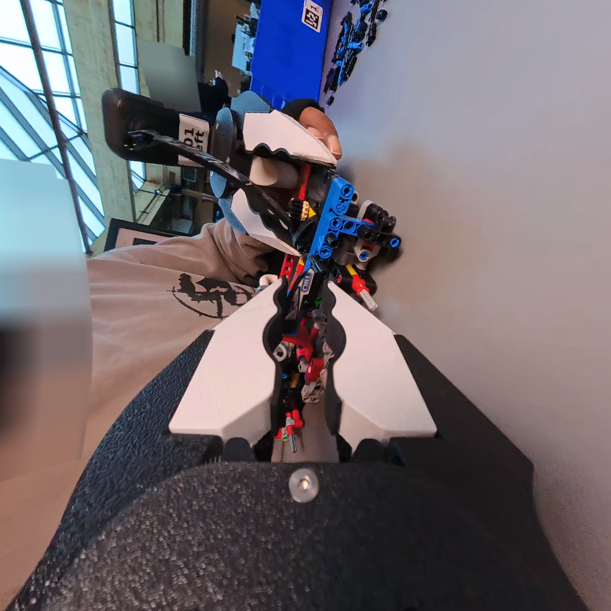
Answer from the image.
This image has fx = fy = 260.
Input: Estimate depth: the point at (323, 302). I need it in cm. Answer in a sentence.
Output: Measured from the camera, the point at (323, 302) is 12.6 centimeters away.
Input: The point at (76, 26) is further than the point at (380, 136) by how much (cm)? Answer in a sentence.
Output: The distance from the camera to the point at (76, 26) exceeds that to the point at (380, 136) by 344.3 centimeters.
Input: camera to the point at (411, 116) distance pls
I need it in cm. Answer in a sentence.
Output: The distance from the camera to the point at (411, 116) is 15.9 centimeters.
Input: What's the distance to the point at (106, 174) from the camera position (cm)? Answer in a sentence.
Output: The camera is separated from the point at (106, 174) by 466.2 centimeters.
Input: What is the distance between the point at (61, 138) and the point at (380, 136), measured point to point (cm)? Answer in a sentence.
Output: The point at (61, 138) and the point at (380, 136) sit about 620.3 centimeters from each other.
